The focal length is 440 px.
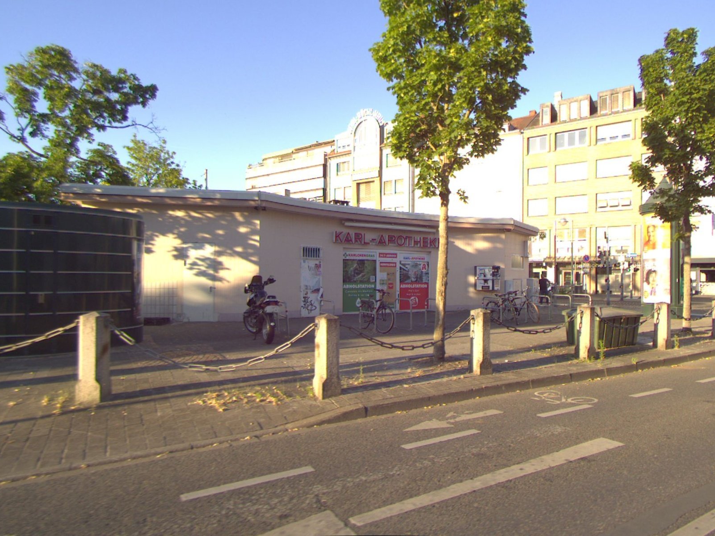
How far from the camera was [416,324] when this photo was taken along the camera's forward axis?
1247 cm

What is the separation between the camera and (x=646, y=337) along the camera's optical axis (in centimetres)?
1044

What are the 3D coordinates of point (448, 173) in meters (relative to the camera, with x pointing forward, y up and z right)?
(8.59, 1.80, 1.80)

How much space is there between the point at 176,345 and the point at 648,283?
17.1 metres

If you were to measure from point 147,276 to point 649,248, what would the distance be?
18.3 meters

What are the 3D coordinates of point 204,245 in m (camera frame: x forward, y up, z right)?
(14.22, 0.69, -4.84)

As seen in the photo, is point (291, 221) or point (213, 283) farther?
point (291, 221)

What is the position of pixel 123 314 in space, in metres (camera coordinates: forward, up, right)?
(9.36, -0.94, -4.85)

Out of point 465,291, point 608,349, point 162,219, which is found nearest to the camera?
point 608,349

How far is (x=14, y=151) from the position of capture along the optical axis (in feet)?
65.0

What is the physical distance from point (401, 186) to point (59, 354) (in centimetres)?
4835

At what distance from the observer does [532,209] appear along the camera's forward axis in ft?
148

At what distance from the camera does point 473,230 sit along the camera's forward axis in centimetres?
1965

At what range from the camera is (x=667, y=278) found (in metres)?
16.5

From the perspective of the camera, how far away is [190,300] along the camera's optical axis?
1416 cm

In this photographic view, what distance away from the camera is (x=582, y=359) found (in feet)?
26.3

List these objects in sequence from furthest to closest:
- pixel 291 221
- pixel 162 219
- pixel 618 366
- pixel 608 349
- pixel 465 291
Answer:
1. pixel 465 291
2. pixel 291 221
3. pixel 162 219
4. pixel 608 349
5. pixel 618 366

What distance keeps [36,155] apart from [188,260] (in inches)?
460

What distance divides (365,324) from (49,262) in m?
7.39

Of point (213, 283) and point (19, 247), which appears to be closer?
point (19, 247)

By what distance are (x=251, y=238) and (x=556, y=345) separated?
379 inches

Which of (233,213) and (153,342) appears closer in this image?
(153,342)

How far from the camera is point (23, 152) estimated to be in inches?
782
